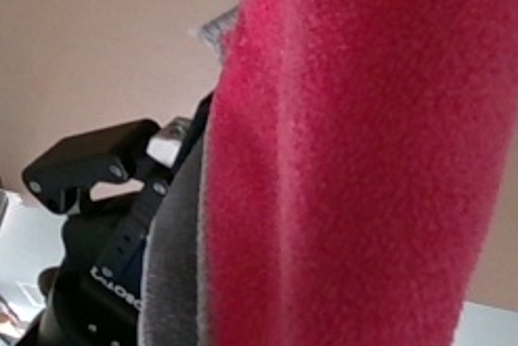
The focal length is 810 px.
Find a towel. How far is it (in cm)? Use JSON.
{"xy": [380, 45], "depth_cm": 17.2}
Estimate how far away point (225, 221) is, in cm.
18.7
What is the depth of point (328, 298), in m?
0.16
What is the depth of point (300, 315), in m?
0.16
